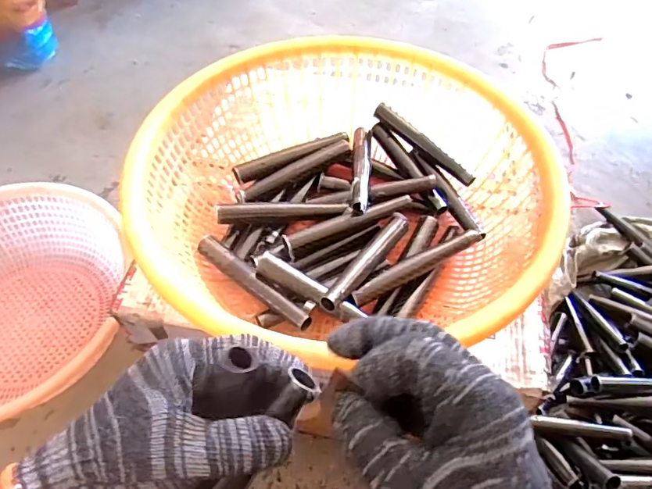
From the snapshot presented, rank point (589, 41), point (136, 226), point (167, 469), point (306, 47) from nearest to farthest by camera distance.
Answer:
point (167, 469) → point (136, 226) → point (306, 47) → point (589, 41)

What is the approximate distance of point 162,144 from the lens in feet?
1.592

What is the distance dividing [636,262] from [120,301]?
848 millimetres

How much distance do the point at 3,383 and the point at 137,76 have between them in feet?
2.595

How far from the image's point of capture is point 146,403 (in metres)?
0.224

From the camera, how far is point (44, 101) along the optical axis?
113.5 cm

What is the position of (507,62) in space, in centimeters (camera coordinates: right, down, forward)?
(47.0, -47.2, 122.7)

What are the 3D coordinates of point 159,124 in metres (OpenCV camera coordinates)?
(-0.167, -0.121, 0.477)

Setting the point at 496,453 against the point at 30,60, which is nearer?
the point at 496,453

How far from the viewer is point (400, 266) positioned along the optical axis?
47.4cm

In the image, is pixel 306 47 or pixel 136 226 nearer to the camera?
pixel 136 226

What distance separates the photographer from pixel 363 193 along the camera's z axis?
50.5 centimetres

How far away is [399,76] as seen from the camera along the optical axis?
1.887 ft

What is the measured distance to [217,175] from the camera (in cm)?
56.6

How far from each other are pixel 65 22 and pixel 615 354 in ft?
5.141

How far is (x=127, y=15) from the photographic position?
54.70 inches

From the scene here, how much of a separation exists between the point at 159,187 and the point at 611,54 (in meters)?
1.253

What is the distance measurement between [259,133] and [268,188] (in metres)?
0.089

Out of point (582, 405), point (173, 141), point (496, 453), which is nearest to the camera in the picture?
point (496, 453)

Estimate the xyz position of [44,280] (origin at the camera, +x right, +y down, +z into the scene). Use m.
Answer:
(-0.500, 0.063, 0.843)

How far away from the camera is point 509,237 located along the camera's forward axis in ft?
1.599

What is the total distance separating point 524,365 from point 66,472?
0.399m

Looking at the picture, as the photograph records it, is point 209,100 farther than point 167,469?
Yes
